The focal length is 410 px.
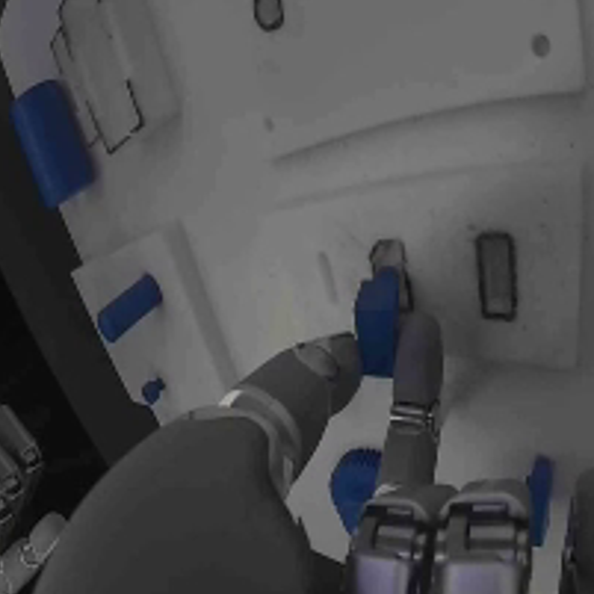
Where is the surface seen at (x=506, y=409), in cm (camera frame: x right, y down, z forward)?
(7.7, 3.0, 13.3)

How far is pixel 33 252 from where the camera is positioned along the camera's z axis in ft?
1.23

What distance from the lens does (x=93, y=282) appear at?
0.27 metres

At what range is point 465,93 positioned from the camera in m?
0.10

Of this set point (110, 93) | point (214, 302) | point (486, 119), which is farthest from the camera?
point (214, 302)

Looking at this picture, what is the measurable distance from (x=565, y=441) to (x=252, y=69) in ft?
0.50

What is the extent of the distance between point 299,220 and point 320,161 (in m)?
0.02

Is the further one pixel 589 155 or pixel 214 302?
pixel 214 302

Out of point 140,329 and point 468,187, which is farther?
point 140,329

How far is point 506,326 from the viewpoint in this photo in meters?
0.12

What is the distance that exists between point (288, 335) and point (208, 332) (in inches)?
1.96

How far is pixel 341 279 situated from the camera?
14.9 centimetres

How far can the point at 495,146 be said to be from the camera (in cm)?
10.8

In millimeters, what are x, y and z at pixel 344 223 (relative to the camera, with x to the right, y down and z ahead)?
(16, -20, 139)

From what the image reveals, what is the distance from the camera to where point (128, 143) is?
0.662 feet

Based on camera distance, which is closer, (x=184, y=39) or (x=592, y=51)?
(x=592, y=51)

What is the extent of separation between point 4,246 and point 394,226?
49.7 cm

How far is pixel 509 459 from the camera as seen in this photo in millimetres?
138

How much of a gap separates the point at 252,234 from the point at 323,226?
0.143 ft

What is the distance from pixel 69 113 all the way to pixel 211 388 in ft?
0.51

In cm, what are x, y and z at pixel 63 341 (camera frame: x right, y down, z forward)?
(-26.7, 2.7, 42.5)

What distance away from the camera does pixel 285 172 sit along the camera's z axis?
0.512 ft

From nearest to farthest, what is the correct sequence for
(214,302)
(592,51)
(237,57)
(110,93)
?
(592,51) → (237,57) → (110,93) → (214,302)
